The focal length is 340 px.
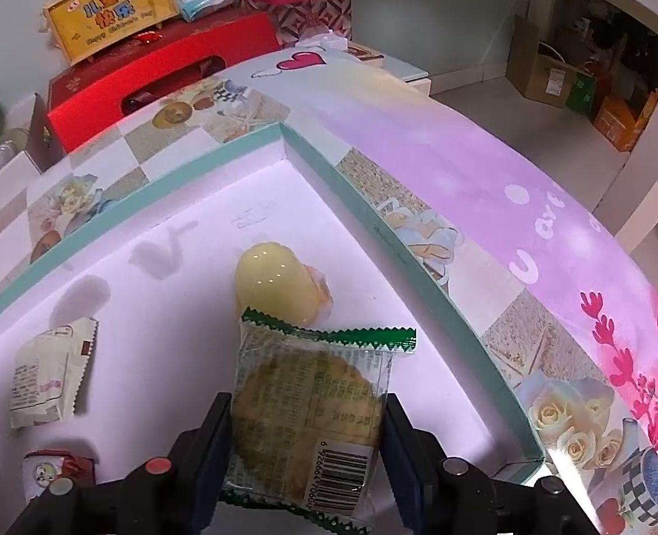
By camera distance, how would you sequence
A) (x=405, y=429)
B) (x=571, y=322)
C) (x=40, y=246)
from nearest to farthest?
(x=405, y=429) < (x=571, y=322) < (x=40, y=246)

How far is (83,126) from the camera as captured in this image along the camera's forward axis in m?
0.33

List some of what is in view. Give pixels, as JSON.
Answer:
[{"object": "clear green-edged cracker packet", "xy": [310, 414]}]

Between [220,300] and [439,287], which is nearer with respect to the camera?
[439,287]

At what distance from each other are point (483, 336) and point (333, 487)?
0.338 feet

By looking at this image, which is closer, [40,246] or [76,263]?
[76,263]

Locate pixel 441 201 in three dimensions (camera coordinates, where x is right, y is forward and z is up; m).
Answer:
(0.070, 0.204, 0.042)

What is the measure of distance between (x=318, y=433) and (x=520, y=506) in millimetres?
65

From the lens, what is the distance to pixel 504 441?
120mm

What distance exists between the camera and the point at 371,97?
0.920 ft

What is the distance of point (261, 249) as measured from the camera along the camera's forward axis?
143mm

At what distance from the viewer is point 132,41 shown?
1.322ft

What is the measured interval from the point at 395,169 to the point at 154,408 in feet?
0.67

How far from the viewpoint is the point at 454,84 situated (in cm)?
116.6

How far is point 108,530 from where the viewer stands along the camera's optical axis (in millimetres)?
50

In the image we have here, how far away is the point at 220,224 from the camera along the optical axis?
0.664 ft

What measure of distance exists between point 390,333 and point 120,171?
0.26 m

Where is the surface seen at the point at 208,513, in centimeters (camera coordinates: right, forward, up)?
(-3.0, 6.8, -6.3)
